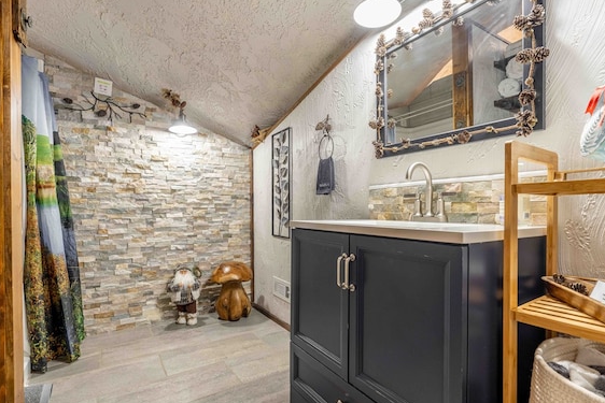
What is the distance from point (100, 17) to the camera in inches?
86.1

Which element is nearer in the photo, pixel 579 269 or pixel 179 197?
pixel 579 269

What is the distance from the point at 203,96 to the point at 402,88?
5.86ft

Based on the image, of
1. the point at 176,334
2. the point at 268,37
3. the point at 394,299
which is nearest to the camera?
the point at 394,299

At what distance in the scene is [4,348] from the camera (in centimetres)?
77

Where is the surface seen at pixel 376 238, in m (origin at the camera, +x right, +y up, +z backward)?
(0.26, -0.13, -1.12)

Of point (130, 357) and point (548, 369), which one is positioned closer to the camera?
point (548, 369)

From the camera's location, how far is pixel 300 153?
2645 millimetres

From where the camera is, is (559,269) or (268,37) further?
(268,37)

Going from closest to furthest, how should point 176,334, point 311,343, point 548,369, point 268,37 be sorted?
point 548,369 < point 311,343 < point 268,37 < point 176,334

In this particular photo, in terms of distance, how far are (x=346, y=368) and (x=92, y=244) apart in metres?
2.55

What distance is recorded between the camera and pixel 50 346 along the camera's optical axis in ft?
7.72

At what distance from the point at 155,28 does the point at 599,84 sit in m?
2.39

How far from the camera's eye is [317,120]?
242cm

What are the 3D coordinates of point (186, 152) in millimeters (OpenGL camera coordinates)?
(-1144, 490, -3224)

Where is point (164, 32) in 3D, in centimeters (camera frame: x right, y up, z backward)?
(-93, 114, -221)

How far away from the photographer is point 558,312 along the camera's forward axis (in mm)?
838

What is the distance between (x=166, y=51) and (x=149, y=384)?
227cm

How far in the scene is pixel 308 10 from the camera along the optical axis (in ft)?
6.16

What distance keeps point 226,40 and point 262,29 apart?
0.91ft

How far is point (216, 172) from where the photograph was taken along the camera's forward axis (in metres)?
3.37

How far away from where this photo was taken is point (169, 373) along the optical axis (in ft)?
6.99

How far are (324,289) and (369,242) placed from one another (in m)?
0.37
